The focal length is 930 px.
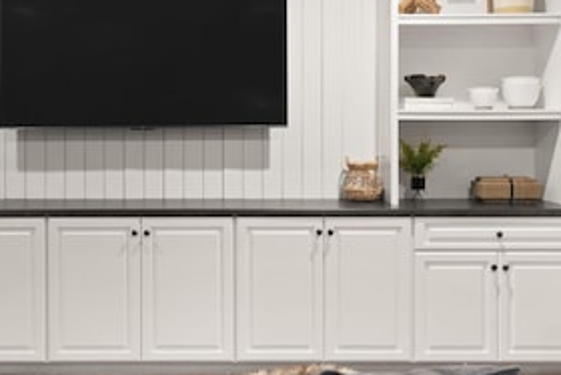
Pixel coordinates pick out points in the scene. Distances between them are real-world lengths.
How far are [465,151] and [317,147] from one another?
83 cm

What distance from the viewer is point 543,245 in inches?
194

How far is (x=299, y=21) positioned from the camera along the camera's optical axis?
524 cm

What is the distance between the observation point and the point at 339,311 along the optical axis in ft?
15.9

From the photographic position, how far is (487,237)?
489 cm

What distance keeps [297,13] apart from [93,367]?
2.23 metres

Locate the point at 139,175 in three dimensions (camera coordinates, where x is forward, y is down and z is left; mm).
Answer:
(5201, -66, 793)

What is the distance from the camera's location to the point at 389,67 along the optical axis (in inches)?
198

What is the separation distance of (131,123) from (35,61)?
2.06 ft

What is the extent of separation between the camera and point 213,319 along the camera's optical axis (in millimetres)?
4788

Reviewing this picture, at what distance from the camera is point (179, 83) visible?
505 centimetres

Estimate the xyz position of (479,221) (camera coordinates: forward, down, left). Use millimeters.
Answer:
(4878, 162, -981)

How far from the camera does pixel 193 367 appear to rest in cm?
485

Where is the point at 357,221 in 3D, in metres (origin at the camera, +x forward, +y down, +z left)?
(4.83, 0.17, -0.38)

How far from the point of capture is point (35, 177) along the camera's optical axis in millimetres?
5121

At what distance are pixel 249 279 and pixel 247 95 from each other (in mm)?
1021

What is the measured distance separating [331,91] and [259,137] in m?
0.48

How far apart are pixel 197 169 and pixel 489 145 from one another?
5.37ft
